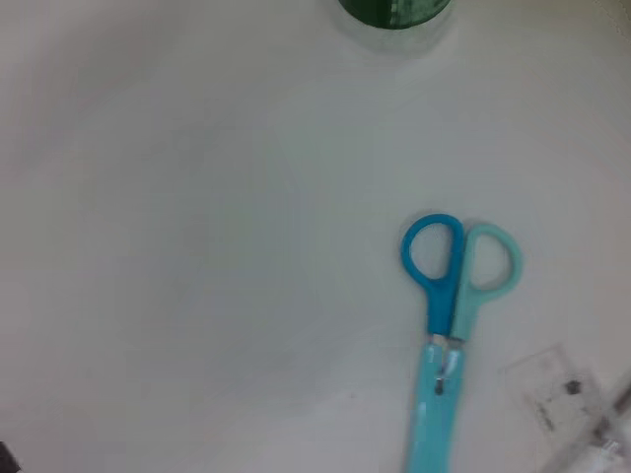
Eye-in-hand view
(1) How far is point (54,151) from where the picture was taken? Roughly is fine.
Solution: about 12 in
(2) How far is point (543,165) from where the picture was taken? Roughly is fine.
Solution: about 11 in
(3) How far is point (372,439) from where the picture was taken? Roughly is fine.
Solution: about 10 in
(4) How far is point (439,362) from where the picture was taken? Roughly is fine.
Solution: about 10 in
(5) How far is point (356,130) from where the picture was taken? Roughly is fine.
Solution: about 11 in
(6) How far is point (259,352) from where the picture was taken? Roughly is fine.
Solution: about 10 in
